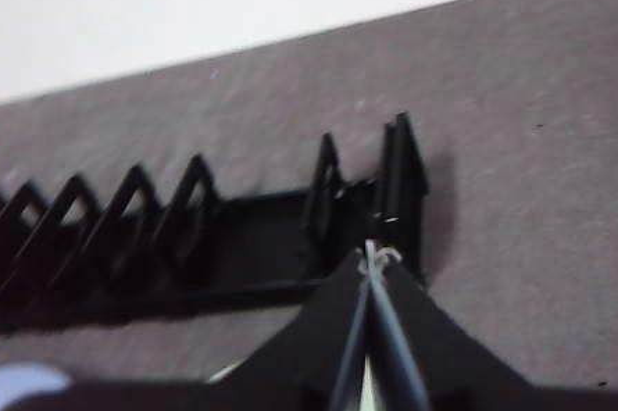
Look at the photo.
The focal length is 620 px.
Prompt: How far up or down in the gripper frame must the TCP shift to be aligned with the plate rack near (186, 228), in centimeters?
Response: Move 18.0 centimeters down.

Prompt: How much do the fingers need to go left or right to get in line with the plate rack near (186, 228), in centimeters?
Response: My estimate is 15.6 centimeters left.

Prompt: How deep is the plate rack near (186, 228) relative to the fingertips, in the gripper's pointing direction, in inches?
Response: 13.5 inches.

